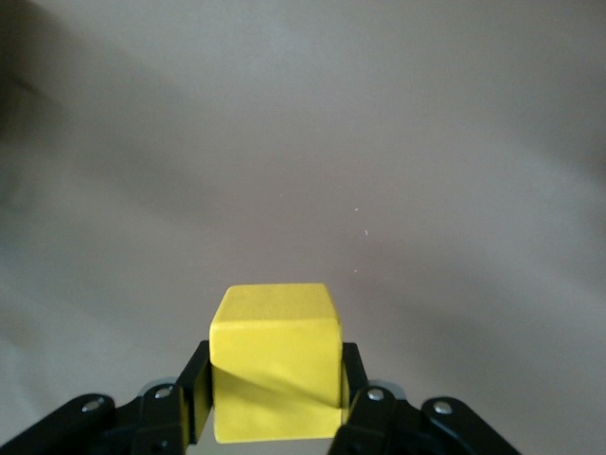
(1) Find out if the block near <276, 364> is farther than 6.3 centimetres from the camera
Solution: Yep.
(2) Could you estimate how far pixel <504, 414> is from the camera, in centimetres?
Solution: 45.7 centimetres.
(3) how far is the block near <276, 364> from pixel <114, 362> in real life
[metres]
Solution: 0.509 metres.
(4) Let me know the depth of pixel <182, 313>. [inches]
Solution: 19.7 inches.
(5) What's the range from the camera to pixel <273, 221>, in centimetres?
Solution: 44.7 centimetres.
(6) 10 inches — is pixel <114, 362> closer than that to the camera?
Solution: Nope.
